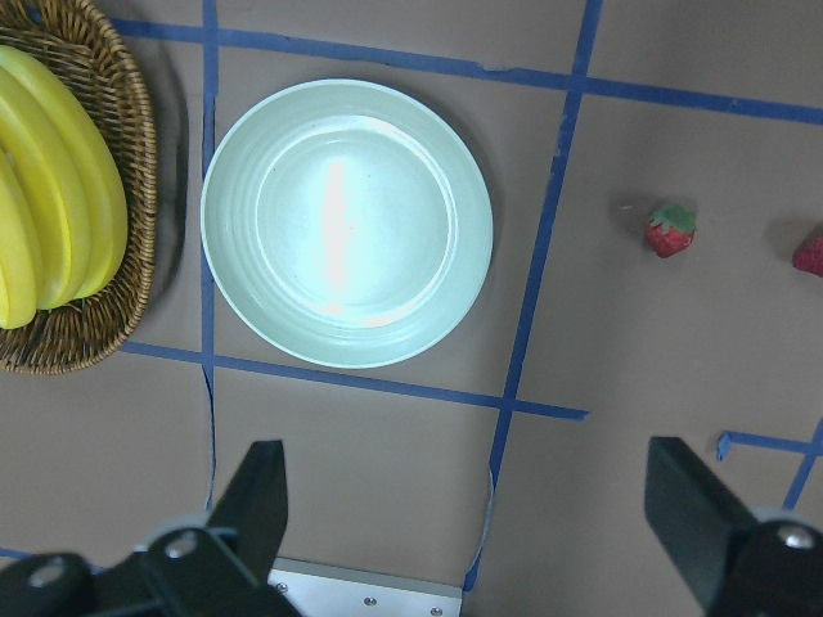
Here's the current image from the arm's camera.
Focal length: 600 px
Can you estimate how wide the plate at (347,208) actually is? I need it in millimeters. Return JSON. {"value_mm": 193}
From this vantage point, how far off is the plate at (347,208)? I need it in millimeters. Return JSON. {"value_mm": 412}
